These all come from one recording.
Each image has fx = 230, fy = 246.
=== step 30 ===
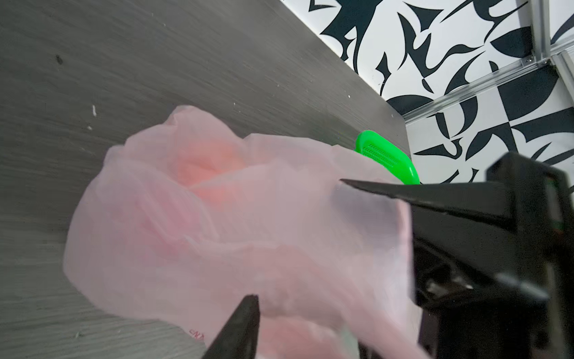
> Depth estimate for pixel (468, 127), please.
29.9 in.
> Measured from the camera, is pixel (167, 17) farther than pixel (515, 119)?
No.
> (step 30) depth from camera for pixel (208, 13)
14.2 in.
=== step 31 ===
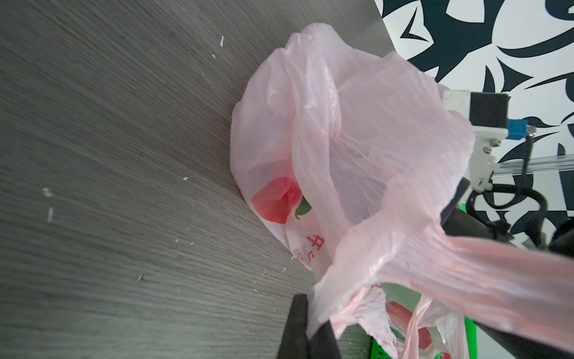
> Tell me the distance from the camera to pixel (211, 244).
7.3 in.
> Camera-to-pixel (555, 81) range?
19.7 in.
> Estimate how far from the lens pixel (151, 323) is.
6.1 in.
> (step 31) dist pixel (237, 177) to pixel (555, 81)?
31.3 in.
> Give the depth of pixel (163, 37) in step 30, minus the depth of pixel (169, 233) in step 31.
5.4 in.
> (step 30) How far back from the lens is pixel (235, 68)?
14.6 in.
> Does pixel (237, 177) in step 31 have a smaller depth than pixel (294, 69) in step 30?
Yes.
